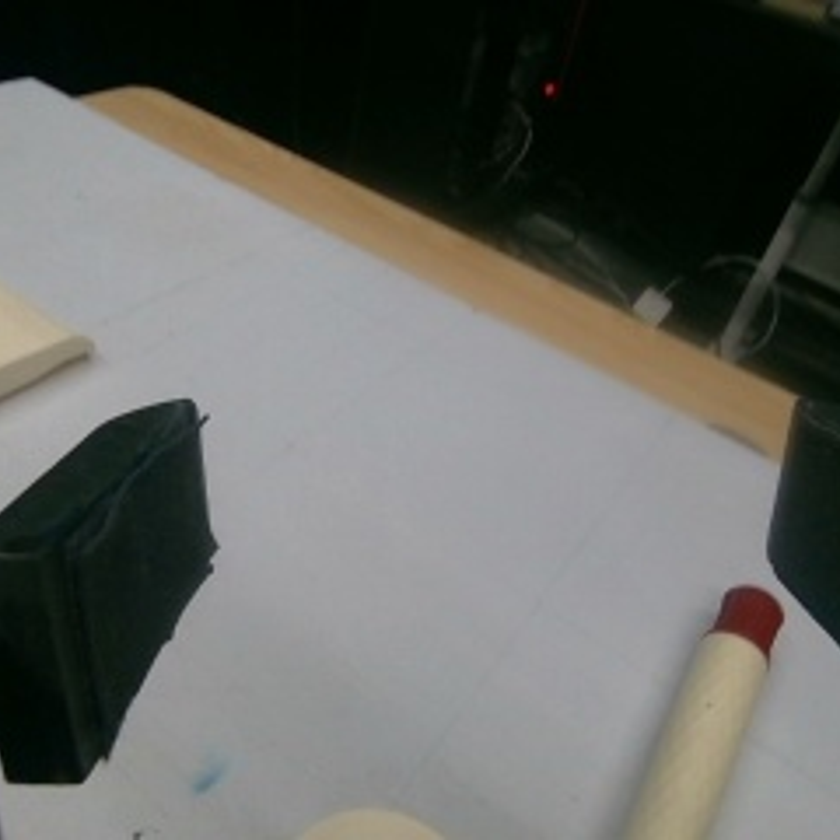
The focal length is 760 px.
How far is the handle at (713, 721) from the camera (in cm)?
22.7
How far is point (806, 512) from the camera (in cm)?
9.2
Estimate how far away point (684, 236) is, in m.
1.747
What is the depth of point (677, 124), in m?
1.666
